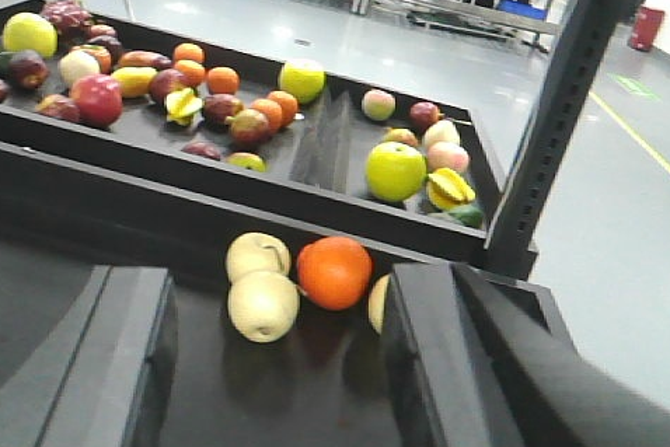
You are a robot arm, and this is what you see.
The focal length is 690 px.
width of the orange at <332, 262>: 92 mm
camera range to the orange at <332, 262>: 863 mm
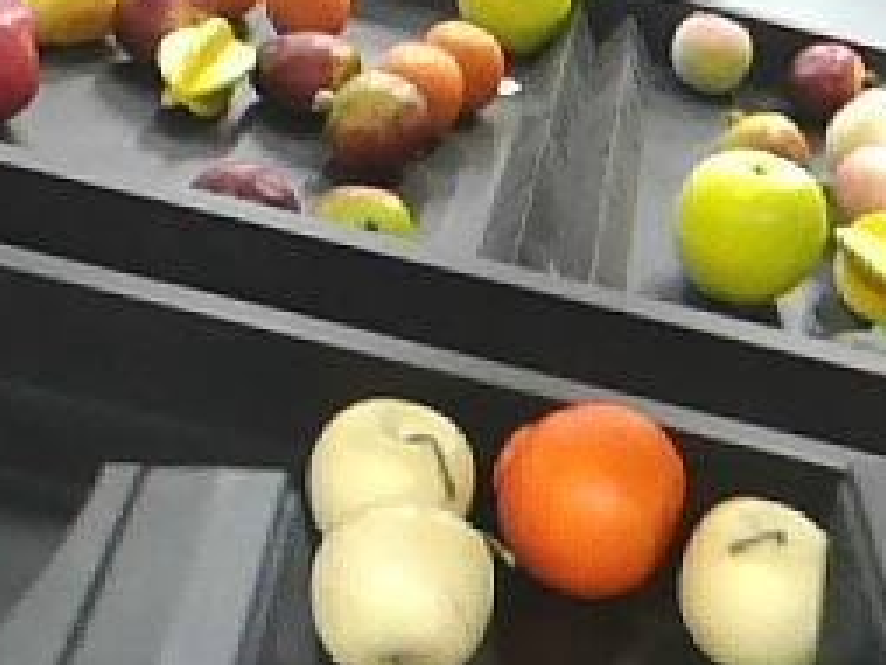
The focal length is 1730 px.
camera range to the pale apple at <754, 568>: 803 mm
